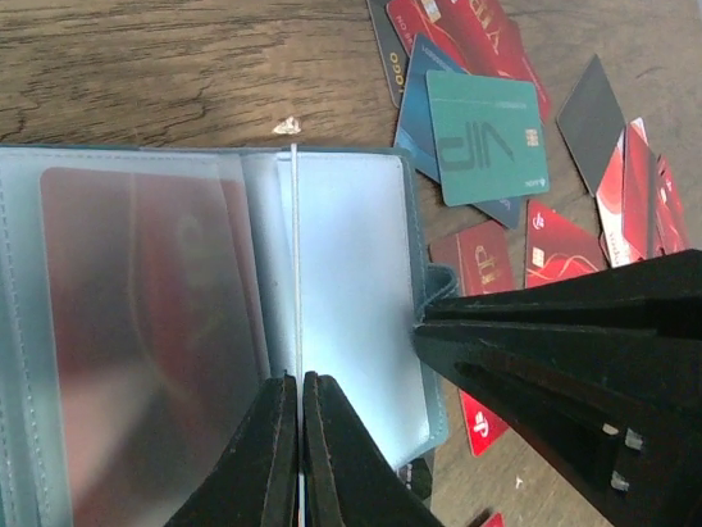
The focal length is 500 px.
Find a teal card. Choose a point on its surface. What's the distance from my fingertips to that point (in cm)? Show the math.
Where the fingertips would meet: at (300, 406), depth ≈ 9.5 cm
Teal card: at (489, 141), depth ≈ 21.7 cm
Forward = object depth - fingertip depth = 21.7 - 9.5 = 12.2 cm
Right of the fingertips ≈ 8.3 cm
Down from the fingertips ≈ -7.0 cm
Straight-line distance = √(forward² + right² + down²) = √(12.2² + 8.3² + (-7.0)²) = 16.3 cm
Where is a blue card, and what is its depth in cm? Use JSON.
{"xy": [415, 130], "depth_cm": 18.9}
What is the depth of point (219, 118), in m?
0.137
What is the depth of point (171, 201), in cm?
10.1
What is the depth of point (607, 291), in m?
0.133
